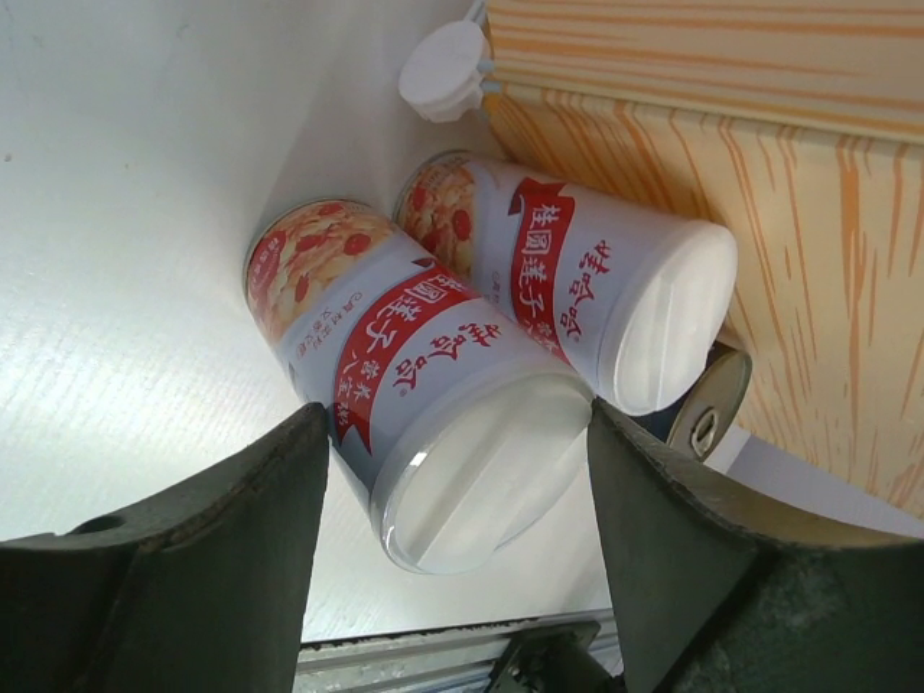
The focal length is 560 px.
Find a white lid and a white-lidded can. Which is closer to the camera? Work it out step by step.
White lid: at (441, 78), depth: about 19.8 cm
White-lidded can: at (459, 419), depth: about 12.3 cm
Compare the depths: 12.3 < 19.8
Closer to the camera: white-lidded can
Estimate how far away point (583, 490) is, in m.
0.484
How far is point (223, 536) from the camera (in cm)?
7.9
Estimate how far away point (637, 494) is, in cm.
10.6
